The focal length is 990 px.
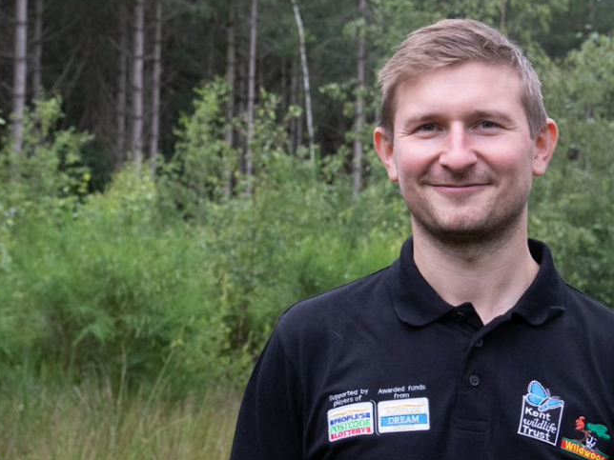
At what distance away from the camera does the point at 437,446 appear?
181 centimetres

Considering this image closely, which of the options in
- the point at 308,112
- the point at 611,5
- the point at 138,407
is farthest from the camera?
the point at 611,5

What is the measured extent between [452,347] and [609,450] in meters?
0.35

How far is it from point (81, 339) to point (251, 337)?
1.88 metres

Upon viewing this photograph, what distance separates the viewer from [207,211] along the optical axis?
12.8 metres

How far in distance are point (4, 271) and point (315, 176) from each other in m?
6.29

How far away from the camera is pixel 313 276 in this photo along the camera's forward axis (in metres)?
9.92

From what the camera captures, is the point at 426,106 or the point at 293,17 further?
the point at 293,17

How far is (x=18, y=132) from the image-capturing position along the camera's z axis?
2257 cm

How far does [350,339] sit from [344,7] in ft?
120

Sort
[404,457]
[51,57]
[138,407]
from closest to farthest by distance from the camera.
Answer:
[404,457] → [138,407] → [51,57]

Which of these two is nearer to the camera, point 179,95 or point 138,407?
point 138,407

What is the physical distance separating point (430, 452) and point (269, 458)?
1.20ft

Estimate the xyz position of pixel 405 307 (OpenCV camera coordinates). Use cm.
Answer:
(19, 15, 195)

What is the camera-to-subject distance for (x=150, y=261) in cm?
863

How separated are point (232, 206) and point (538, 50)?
546 centimetres

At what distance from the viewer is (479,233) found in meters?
1.94

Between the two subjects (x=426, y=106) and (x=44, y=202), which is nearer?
(x=426, y=106)

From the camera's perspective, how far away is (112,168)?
1361 inches

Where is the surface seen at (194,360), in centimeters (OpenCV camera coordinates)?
(-97, 112, 847)

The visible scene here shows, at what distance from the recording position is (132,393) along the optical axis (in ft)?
26.7

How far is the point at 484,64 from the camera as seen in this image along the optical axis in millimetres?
1999

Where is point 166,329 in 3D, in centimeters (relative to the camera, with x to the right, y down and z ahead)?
(-120, 85, 846)
